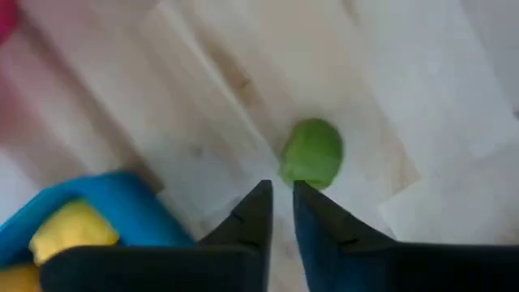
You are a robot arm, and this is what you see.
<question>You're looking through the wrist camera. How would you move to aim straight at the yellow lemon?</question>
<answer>left 127 millimetres, down 47 millimetres</answer>
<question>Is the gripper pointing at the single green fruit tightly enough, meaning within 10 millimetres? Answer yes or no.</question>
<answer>no</answer>
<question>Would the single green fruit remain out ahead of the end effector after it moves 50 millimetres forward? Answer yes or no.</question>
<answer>yes</answer>
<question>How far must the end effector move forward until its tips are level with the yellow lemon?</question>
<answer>37 millimetres</answer>
